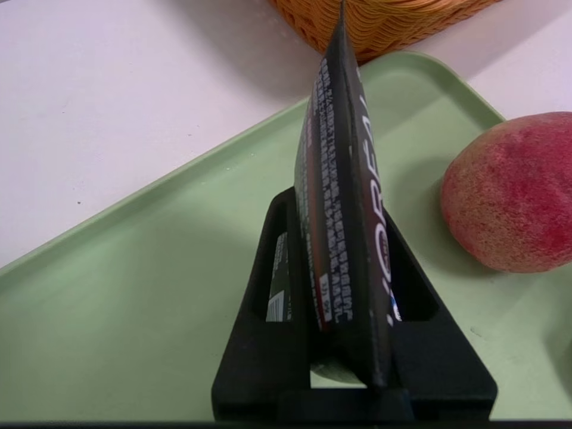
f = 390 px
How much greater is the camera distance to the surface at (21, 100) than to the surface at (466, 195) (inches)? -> 1.7
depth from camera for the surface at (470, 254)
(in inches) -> 8.1
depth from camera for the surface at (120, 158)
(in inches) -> 8.1
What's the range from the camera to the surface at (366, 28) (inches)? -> 8.2
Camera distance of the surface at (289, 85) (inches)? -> 9.4
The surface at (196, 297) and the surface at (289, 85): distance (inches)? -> 5.5
